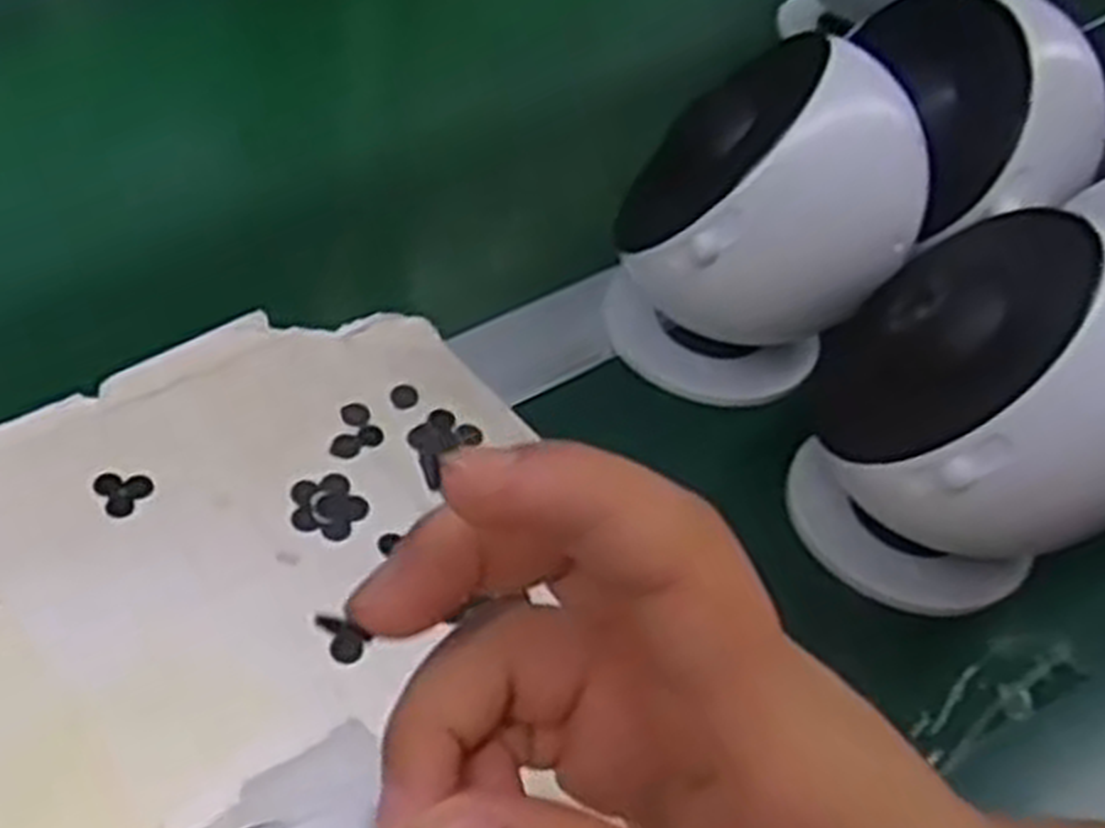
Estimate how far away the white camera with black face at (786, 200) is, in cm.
44.8
